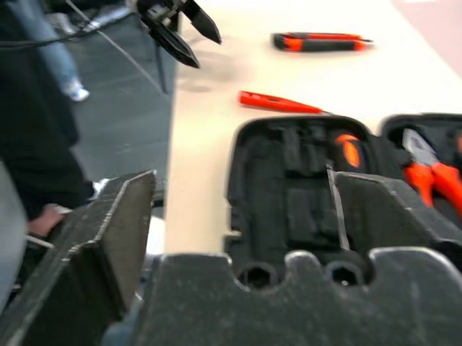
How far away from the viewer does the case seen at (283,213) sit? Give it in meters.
Approximately 0.264 meters.
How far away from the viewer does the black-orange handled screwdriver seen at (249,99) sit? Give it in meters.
Approximately 0.363 meters.
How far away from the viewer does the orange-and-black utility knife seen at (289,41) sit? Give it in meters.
Approximately 0.441 meters.
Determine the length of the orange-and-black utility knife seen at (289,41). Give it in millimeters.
Estimated 151 millimeters.
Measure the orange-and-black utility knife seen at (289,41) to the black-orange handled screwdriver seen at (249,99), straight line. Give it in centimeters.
14.9 centimeters or so.
